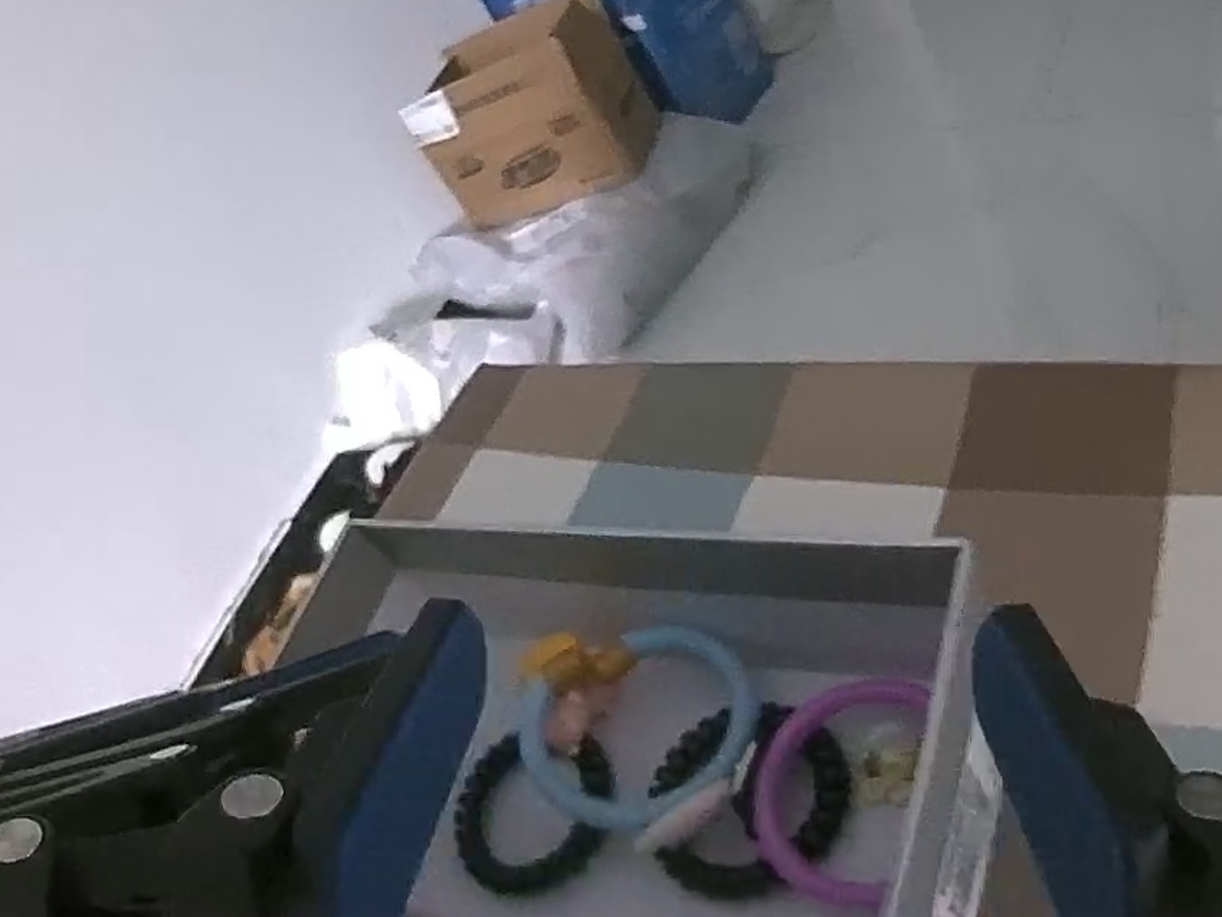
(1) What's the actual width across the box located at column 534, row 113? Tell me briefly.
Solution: Approximately 29.0 centimetres.
